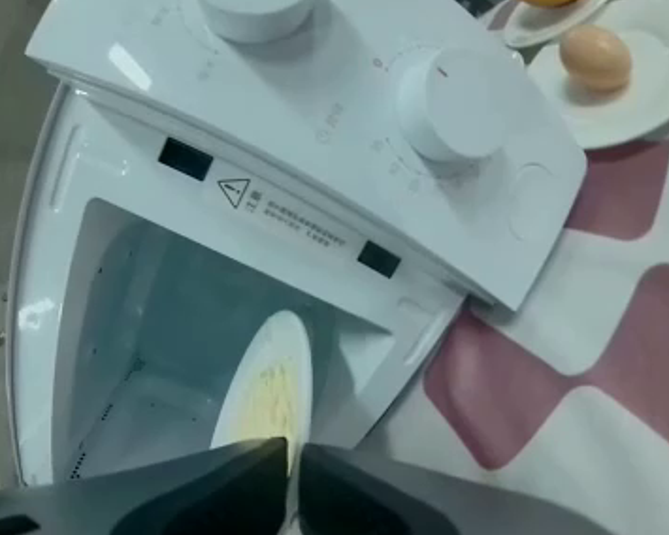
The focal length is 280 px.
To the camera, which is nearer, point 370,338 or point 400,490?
point 400,490

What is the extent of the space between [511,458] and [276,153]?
16.7 cm

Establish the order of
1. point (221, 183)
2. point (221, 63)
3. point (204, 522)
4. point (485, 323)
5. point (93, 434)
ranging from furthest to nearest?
1. point (93, 434)
2. point (485, 323)
3. point (221, 183)
4. point (221, 63)
5. point (204, 522)

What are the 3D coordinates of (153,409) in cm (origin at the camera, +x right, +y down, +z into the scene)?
(-24.1, 19.0, 30.7)

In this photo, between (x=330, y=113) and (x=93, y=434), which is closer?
(x=330, y=113)

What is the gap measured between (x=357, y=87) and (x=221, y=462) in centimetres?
12.2

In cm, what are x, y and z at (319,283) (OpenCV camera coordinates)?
(-0.7, 0.7, 13.2)

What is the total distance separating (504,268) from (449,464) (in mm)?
112

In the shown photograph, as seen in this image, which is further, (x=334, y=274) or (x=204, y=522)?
(x=334, y=274)

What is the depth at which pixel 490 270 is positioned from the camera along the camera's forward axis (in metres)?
0.116

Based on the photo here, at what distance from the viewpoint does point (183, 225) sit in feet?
0.362

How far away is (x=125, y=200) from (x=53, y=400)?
14.7cm

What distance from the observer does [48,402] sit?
4.63 inches

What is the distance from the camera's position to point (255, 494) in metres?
0.072

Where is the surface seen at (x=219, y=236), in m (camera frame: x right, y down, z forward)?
(-0.049, -0.014, 0.115)

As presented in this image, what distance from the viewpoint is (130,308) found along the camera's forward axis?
28.5cm

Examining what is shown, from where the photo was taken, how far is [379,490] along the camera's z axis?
2.47 inches

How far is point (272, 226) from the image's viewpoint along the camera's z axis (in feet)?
0.390

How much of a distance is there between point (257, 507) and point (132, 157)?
0.464 feet

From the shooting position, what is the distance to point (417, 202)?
10.0 centimetres

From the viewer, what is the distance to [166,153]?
0.100 m

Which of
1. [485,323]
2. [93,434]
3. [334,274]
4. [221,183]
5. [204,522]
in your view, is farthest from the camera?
[93,434]

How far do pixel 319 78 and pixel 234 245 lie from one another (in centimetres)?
7.3
